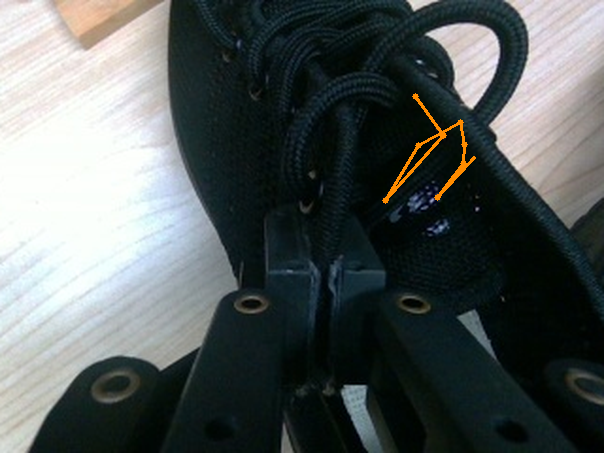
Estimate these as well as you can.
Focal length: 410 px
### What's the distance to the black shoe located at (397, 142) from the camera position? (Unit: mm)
around 106 millimetres

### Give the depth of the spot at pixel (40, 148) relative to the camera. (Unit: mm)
around 183 millimetres

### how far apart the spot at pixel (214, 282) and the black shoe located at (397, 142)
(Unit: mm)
around 103 millimetres

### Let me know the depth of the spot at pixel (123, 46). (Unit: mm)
around 194 millimetres

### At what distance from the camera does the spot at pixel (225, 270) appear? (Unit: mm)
around 176 millimetres

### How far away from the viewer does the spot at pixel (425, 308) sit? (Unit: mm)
around 77 millimetres

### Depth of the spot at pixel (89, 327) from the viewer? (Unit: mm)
around 170 millimetres

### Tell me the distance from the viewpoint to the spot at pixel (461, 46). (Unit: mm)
around 199 millimetres

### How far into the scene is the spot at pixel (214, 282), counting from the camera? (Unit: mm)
around 175 millimetres

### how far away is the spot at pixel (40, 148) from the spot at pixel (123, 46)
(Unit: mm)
around 64 millimetres

